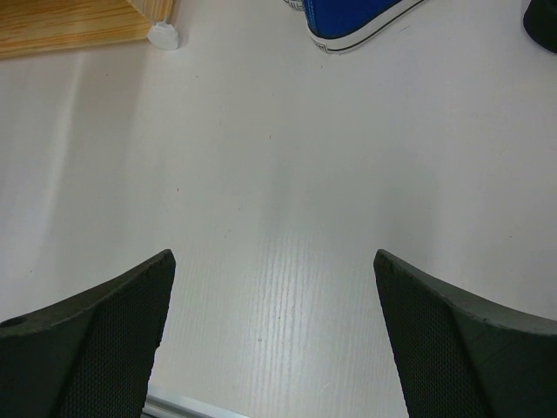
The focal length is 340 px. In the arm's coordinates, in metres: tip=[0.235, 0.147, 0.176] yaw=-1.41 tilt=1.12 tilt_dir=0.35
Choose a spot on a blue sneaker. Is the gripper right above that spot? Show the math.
Blue sneaker: at (341, 25)
Where the gripper would land: (343, 272)
Offset right in the picture ≈ 0.016 m
Offset up in the picture ≈ 0.220 m
Picture right, in the arm's axes = (cos(yaw), sin(yaw)) = (cos(-1.41), sin(-1.41)) = (0.160, -0.987)
Picture up, in the arm's axes = (-sin(yaw), cos(yaw)) = (0.987, 0.160)
Move = offset right × picture right + offset up × picture up = 0.016 × (0.160, -0.987) + 0.220 × (0.987, 0.160) = (0.220, 0.019) m
Goal = tip + move = (0.235, 0.147) + (0.220, 0.019) = (0.455, 0.166) m
Length of the move = √(0.220² + 0.019²) = 0.221 m
Lined up (within 0.02 m)? 0.221 ≥ 0.02, so no
